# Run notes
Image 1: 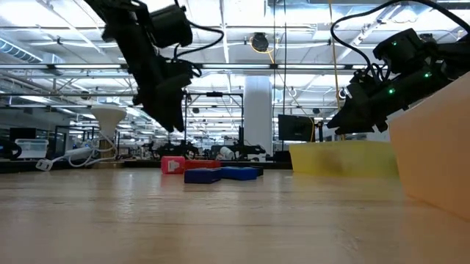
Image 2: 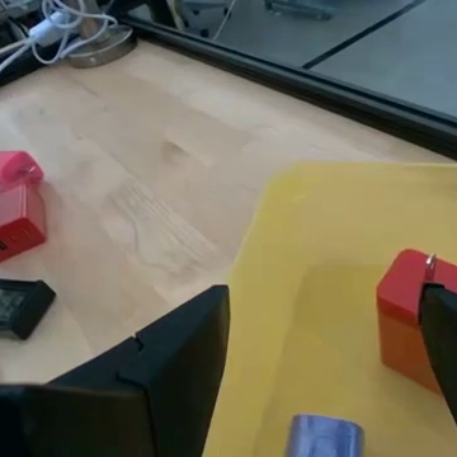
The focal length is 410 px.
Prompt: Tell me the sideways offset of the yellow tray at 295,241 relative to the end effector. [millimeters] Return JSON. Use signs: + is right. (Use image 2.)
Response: {"right_mm": -4}

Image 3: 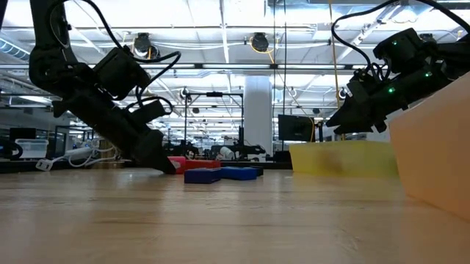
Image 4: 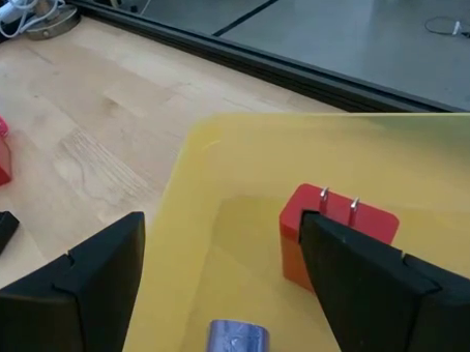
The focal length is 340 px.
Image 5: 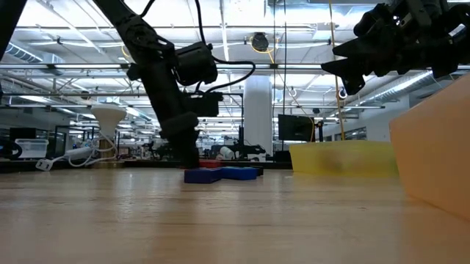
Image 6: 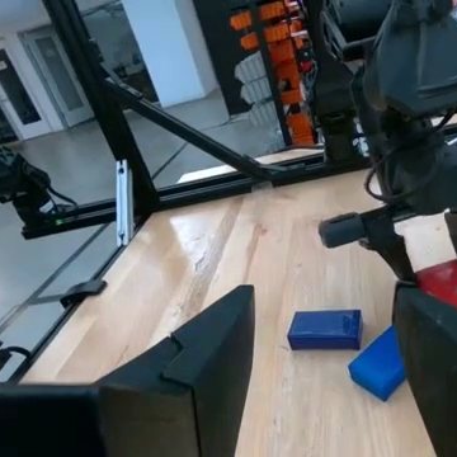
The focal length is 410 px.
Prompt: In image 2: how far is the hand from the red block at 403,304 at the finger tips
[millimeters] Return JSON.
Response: {"value_mm": 53}

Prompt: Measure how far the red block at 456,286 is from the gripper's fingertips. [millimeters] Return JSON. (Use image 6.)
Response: {"value_mm": 268}

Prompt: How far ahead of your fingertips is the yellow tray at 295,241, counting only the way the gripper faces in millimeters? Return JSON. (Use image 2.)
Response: {"value_mm": 111}

